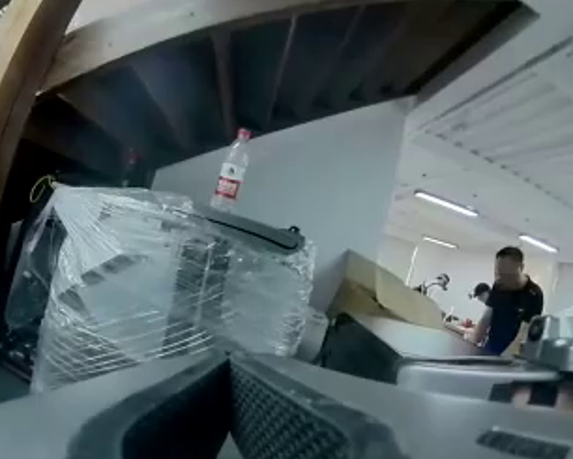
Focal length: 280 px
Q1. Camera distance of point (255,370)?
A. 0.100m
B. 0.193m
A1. A

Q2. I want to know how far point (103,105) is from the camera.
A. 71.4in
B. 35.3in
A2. B

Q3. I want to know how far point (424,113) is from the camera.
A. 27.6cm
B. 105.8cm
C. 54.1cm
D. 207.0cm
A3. D

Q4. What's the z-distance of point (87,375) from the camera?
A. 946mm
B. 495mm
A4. B

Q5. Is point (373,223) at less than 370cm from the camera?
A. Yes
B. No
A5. A

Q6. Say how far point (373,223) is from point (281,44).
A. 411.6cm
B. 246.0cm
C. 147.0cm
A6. C

